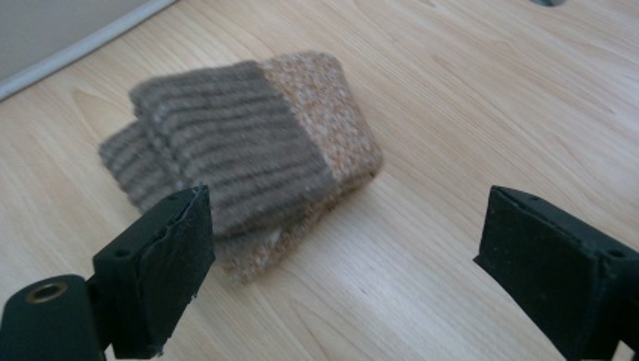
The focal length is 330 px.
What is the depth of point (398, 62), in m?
0.272
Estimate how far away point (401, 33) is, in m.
0.286
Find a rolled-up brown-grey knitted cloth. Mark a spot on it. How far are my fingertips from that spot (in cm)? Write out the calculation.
Where the fingertips would meet: at (344, 205), depth ≈ 11.2 cm
Rolled-up brown-grey knitted cloth: at (249, 128), depth ≈ 15.5 cm
Forward = object depth − fingertip depth = 15.5 − 11.2 = 4.3 cm
Right of the fingertips ≈ -4.2 cm
Down from the fingertips ≈ -3.3 cm
Distance = √(forward² + right² + down²) = √(4.3² + (-4.2)² + (-3.3)²) = 6.9 cm
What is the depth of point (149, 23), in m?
0.273
